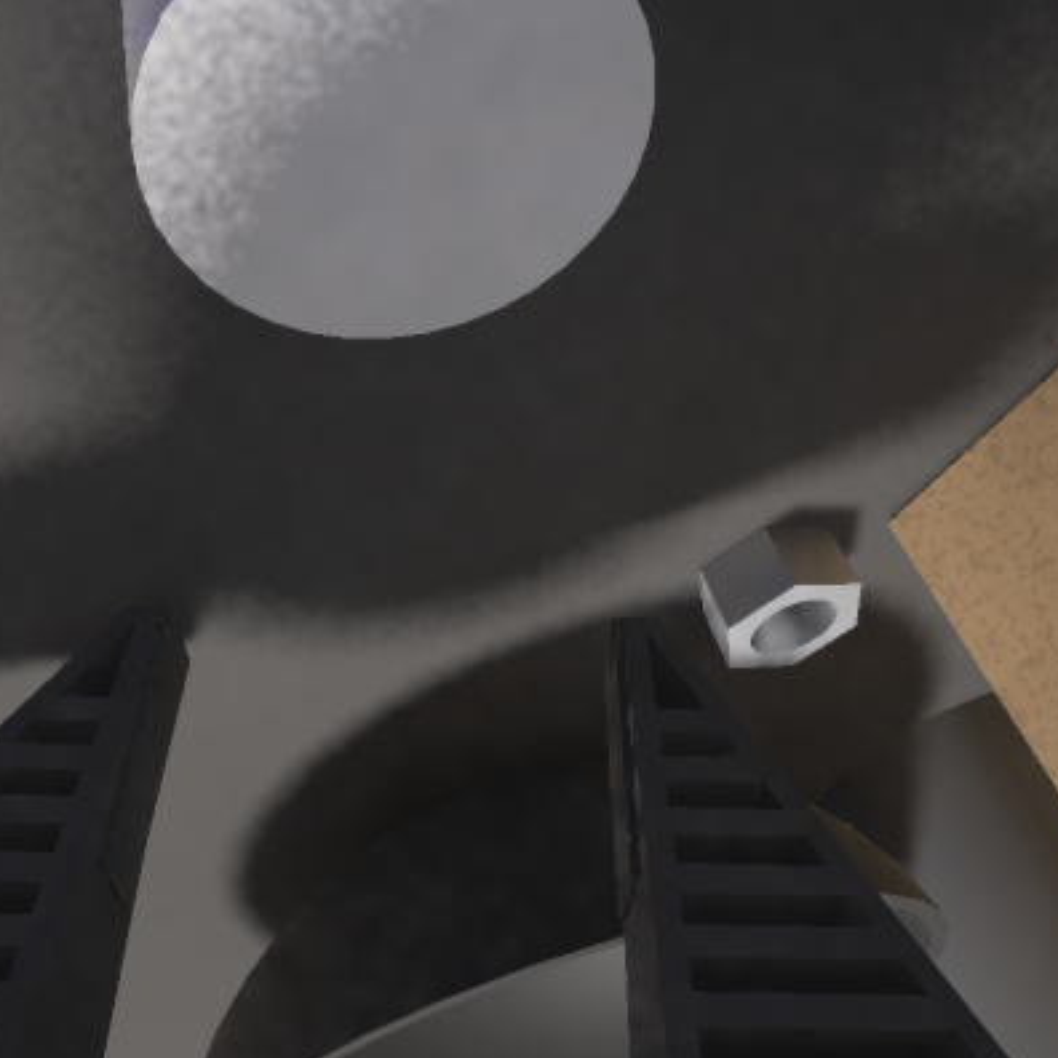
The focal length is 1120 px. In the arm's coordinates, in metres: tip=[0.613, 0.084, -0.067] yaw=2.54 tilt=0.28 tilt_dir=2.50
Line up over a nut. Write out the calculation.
Nut: at (773, 583)
Where the gripper would land: (381, 576)
Error right in the picture ~ 0.051 m
Error up in the picture ~ -0.009 m
Picture right, in the arm's axes = (cos(yaw), sin(yaw)) = (cos(2.54), sin(2.54)) = (-0.824, 0.566)
Picture up, in the arm's axes = (-sin(yaw), cos(yaw)) = (-0.566, -0.824)
Move = error right * picture right + error up * picture up = 0.051 * (-0.824, 0.566) + (-0.009) * (-0.566, -0.824) = (-0.037, 0.036) m
Target = tip + move = (0.613, 0.084) + (-0.037, 0.036) = (0.576, 0.120) m
Distance to move = sqrt((-0.037)**2 + 0.036**2) = 0.052 m
Lined up already (within 0.02 m)? 0.052 >= 0.02, so no
